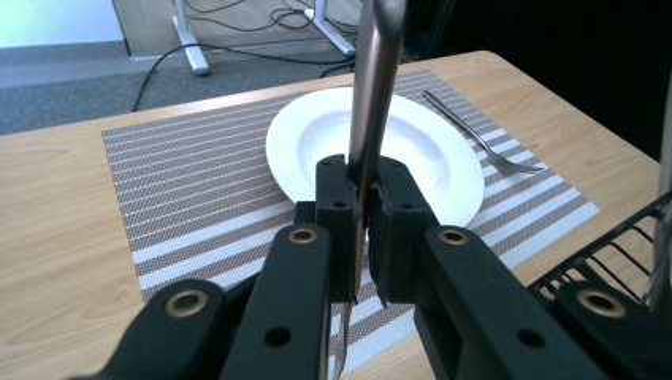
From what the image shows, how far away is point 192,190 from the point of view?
307mm

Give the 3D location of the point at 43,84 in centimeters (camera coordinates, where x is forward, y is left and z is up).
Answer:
(128.9, 110.4, 39.9)

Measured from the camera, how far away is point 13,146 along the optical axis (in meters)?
0.31

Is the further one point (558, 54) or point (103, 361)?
point (558, 54)

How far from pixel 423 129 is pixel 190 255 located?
26.4 cm

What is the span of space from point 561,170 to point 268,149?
1.161 feet

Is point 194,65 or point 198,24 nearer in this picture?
point 194,65

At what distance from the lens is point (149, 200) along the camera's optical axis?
293mm

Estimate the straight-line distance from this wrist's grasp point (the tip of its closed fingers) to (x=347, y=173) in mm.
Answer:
7

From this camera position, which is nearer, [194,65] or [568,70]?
[568,70]

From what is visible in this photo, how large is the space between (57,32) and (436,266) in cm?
181.2

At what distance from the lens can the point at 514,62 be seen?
1.33 m

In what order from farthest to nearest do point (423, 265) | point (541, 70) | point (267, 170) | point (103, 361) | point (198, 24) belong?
point (198, 24) → point (541, 70) → point (267, 170) → point (103, 361) → point (423, 265)

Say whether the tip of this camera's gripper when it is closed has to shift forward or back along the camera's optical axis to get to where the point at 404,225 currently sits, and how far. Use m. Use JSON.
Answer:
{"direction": "back", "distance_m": 0.026}

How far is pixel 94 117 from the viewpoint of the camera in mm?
1214

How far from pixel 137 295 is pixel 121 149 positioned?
154 millimetres

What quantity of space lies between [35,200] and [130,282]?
116 mm

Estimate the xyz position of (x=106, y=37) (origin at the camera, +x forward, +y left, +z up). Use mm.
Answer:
(1381, 928, 621)

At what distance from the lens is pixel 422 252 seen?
7.9 centimetres

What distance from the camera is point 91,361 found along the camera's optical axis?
0.21m

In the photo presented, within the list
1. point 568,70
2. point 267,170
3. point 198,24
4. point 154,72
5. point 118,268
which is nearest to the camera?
point 118,268

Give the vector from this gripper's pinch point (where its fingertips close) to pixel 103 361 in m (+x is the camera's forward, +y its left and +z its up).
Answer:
(0.104, 0.149, -0.111)

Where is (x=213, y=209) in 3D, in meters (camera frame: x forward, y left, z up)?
(0.297, 0.106, -0.017)

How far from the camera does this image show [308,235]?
0.08 meters

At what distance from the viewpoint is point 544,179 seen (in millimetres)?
399

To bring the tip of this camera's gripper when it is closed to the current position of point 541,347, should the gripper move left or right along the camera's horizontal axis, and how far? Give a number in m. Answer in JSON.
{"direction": "right", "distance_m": 0.025}

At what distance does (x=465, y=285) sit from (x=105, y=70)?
173.5cm
